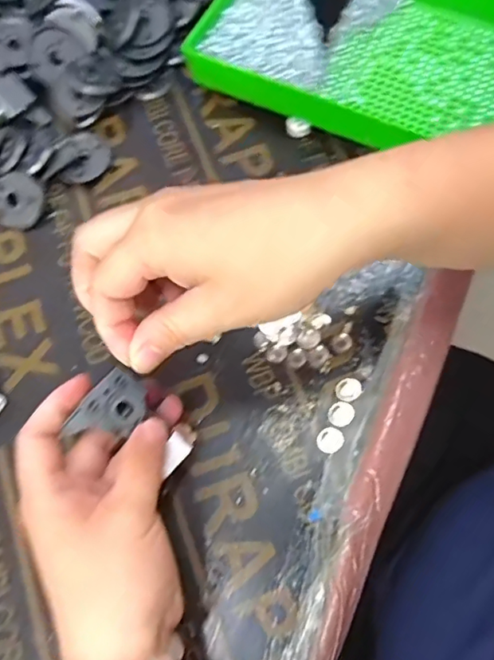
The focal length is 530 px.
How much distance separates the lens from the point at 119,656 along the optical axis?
236 millimetres

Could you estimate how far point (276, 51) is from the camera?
0.414 metres

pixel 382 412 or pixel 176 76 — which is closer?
pixel 382 412

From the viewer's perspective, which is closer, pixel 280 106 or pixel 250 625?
pixel 250 625

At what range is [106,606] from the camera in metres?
0.247

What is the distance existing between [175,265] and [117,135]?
24.8 centimetres

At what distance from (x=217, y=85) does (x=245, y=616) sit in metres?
0.372

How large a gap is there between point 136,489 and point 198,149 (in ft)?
0.876

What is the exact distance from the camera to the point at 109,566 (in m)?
0.253

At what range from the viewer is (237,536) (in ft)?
1.075

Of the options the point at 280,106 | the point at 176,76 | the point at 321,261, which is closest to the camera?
the point at 321,261

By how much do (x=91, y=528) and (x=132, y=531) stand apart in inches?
0.78

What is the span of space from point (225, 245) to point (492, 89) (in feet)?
0.977

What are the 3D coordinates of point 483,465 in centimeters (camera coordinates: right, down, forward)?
(22.6, 12.9, 49.9)

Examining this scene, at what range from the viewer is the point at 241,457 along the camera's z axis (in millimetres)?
344

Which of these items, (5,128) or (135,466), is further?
(5,128)

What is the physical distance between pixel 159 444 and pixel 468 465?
0.339 m

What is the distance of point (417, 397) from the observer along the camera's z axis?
1.121 feet

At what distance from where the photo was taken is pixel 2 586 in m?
0.327

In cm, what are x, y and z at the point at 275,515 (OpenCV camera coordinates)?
(1.8, 11.6, 33.1)

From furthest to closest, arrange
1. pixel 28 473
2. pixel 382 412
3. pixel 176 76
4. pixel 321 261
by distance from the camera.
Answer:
1. pixel 176 76
2. pixel 382 412
3. pixel 28 473
4. pixel 321 261

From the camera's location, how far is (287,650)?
0.305 m

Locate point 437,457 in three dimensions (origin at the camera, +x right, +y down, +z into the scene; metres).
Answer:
(0.186, 0.125, 0.512)
